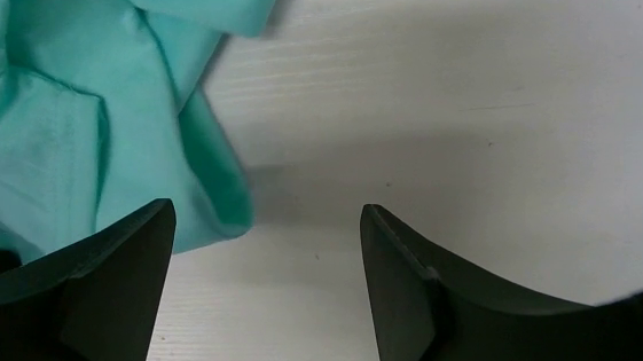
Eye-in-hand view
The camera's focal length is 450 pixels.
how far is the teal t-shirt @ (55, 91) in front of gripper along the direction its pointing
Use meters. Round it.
0.06 m
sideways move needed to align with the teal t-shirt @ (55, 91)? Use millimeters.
left: 88 mm
